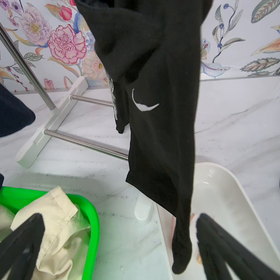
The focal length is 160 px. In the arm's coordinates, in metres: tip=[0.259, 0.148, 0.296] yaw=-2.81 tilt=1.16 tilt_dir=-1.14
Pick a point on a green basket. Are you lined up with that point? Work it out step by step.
Green basket: pixel (95, 218)
Going straight down, the gripper lands at: (149, 256)
Gap right in the image ≈ -0.082 m
Gap up in the image ≈ 0.046 m
Image right, in the arm's axes = (cos(yaw), sin(yaw)) = (cos(-2.81), sin(-2.81)) = (-0.946, -0.326)
Image up, in the arm's axes = (-sin(yaw), cos(yaw)) = (0.326, -0.946)
Move = gap right × image right + gap up × image up = -0.082 × (-0.946, -0.326) + 0.046 × (0.326, -0.946) = (0.093, -0.017) m
Goal = tip + move = (0.259, 0.148) + (0.093, -0.017) = (0.352, 0.131) m
Distance to move = √(0.093² + (-0.017)²) = 0.095 m
Lined up (within 0.02 m)? 0.095 ≥ 0.02, so no
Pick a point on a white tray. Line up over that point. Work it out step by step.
White tray: pixel (239, 206)
Going straight down, the gripper lands at: (149, 256)
Gap right in the image ≈ 0.181 m
Gap up in the image ≈ 0.070 m
Image right, in the arm's axes = (cos(yaw), sin(yaw)) = (cos(-2.81), sin(-2.81)) = (-0.946, -0.326)
Image up, in the arm's axes = (-sin(yaw), cos(yaw)) = (0.326, -0.946)
Move = gap right × image right + gap up × image up = 0.181 × (-0.946, -0.326) + 0.070 × (0.326, -0.946) = (-0.148, -0.125) m
Goal = tip + move = (0.259, 0.148) + (-0.148, -0.125) = (0.111, 0.023) m
Distance to move = √((-0.148)² + (-0.125)²) = 0.194 m
Lined up to begin with (within 0.02 m)? 0.194 ≥ 0.02, so no
